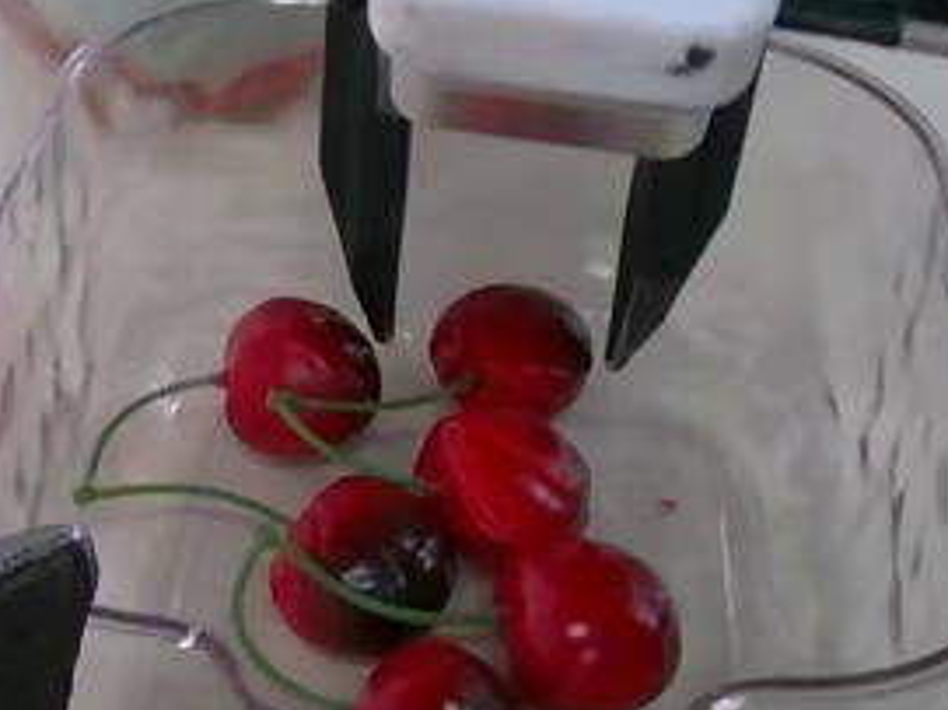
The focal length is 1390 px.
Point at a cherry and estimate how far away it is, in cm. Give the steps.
Location: (589, 624)
Edges: (509, 649), (672, 608)
Apparent size = sqrt((672 - 509)**2 + (649 - 608)**2) = 168 px
Actual size ~ 2.7 cm
Depth = focal length * actual size / apparent size = 1390 * 2.7 / 168 = 22.3 cm
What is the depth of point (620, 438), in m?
0.277
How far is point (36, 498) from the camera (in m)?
0.251
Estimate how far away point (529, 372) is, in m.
0.260
